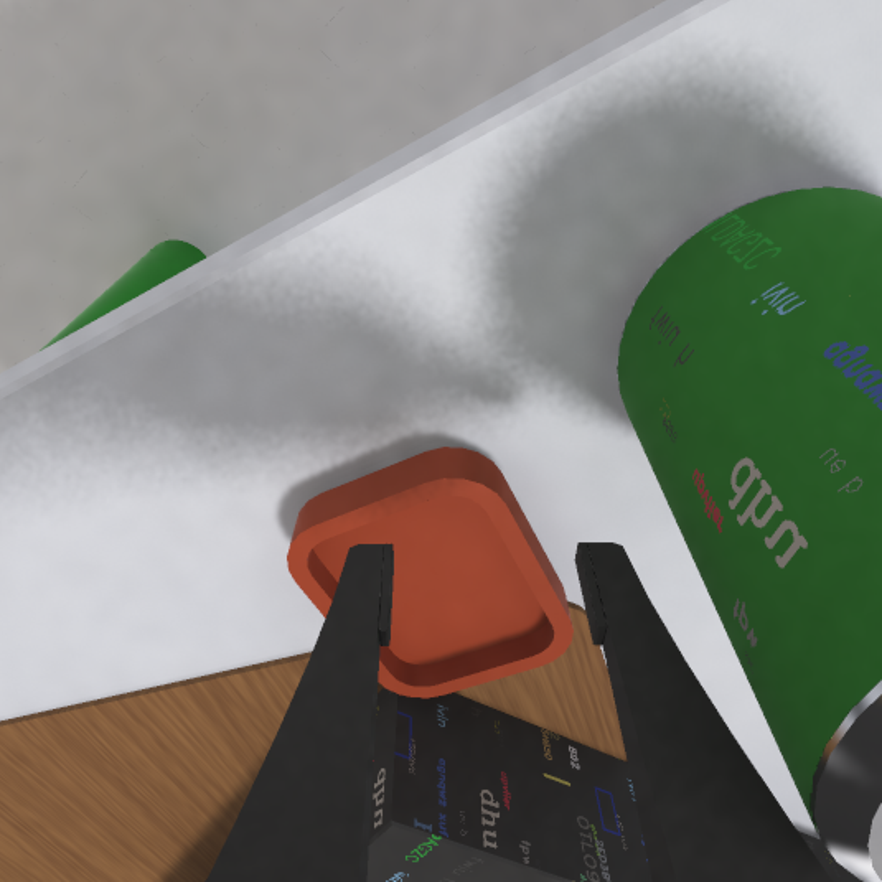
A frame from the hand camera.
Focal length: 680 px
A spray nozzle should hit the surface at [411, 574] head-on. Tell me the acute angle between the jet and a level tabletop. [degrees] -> ~90°
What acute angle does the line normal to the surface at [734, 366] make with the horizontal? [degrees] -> ~0°
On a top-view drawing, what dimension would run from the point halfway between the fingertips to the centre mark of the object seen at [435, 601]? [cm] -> ~5 cm
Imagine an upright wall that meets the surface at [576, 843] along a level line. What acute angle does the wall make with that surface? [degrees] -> ~0°
